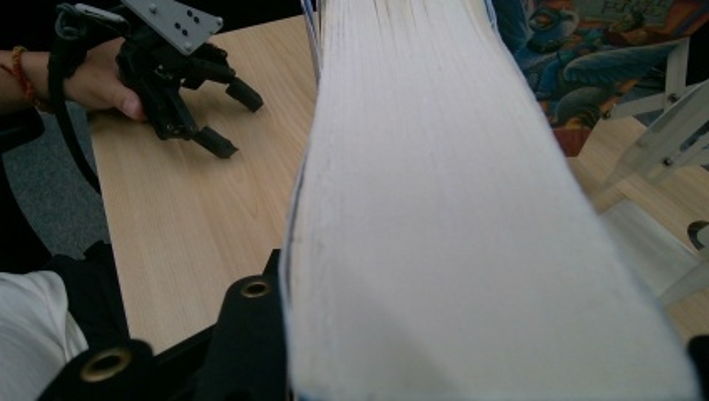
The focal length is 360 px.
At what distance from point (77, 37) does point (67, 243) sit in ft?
3.132

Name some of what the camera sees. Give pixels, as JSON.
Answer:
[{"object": "white page block", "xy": [467, 218]}]

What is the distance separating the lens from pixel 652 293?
0.320 metres

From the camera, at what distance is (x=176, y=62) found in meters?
0.323

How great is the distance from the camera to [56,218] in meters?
1.071

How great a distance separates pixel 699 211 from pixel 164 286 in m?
0.527

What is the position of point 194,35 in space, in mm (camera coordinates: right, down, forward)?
(-135, -140, 307)

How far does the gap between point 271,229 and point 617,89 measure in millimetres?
353

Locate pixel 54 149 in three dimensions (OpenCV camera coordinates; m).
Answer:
(-1.010, -0.172, 1.216)

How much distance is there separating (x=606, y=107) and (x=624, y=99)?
0.017 m

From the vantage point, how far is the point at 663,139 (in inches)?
13.11

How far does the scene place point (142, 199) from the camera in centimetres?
35.0

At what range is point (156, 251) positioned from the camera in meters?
0.321

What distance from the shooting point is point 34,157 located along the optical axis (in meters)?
1.191

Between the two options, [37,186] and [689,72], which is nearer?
[689,72]

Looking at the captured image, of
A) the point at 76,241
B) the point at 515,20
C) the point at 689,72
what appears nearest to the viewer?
the point at 515,20

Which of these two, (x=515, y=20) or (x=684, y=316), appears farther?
(x=684, y=316)

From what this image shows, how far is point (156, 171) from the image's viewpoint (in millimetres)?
372
